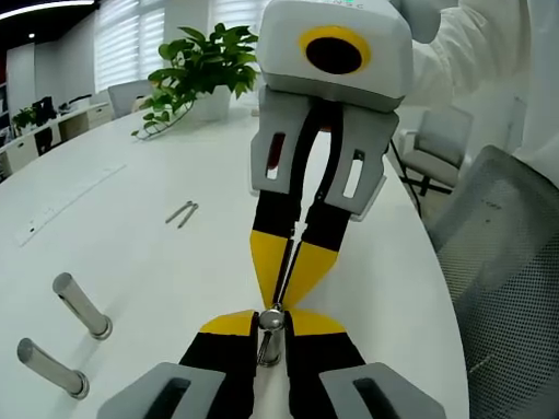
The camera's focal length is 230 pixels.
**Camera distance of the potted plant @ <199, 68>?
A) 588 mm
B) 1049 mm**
A

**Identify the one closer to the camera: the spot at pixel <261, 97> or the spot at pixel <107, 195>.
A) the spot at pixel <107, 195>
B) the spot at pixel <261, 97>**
B

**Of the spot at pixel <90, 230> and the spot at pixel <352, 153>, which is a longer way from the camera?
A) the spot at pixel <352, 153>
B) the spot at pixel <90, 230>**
B

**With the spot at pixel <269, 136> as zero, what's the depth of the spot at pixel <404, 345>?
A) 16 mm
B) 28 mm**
B

